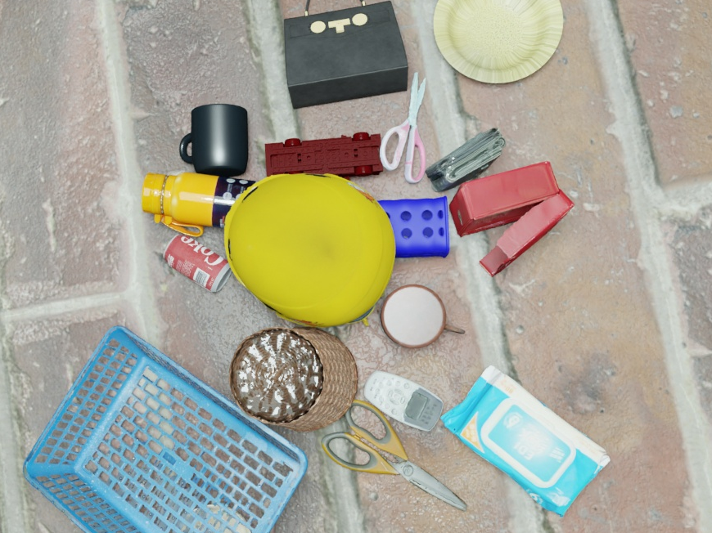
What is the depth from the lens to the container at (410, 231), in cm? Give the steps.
Opposite edges: (378, 202), (447, 202)
Physical size parallel to the image plane ≈ 10.0 cm
Size in pixels = 447 - 378 = 69 px
Focal length ≈ 750 px
Distance = focal length * physical size / size in pixels = 750 * 10.0 / 69 = 108.7 cm
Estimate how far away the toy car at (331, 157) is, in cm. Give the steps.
Opposite edges: (265, 159), (379, 154)
Physical size parallel to the image plane ≈ 17.0 cm
Size in pixels = sqrt((379 - 265)^2 + (159 - 154)^2) = 114 px
Distance = focal length * physical size / size in pixels = 750 * 17.0 / 114 = 111.8 cm
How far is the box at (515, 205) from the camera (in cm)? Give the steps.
Opposite edges: (457, 234), (550, 164)
Physical size parallel to the image plane ≈ 16.1 cm
Size in pixels = sqrt((550 - 457)^2 + (234 - 164)^2) = 116 px
Distance = focal length * physical size / size in pixels = 750 * 16.1 / 116 = 104.1 cm
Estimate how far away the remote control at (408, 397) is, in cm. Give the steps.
Opposite edges: (365, 382), (440, 417)
Physical size parallel to the image plane ≈ 11.9 cm
Size in pixels = sqrt((440 - 365)^2 + (417 - 382)^2) = 83 px
Distance = focal length * physical size / size in pixels = 750 * 11.9 / 83 = 107.5 cm
